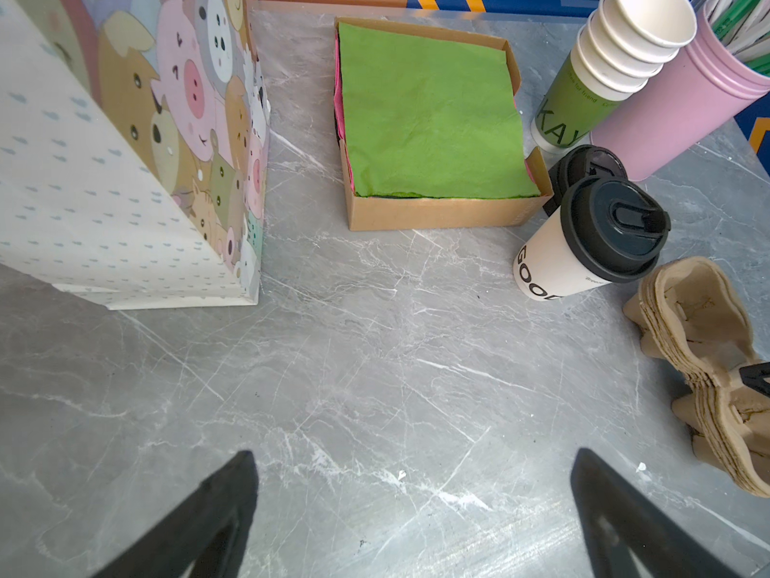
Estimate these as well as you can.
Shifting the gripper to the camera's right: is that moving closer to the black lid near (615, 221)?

Yes

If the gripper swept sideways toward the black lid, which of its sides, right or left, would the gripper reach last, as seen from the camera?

Right

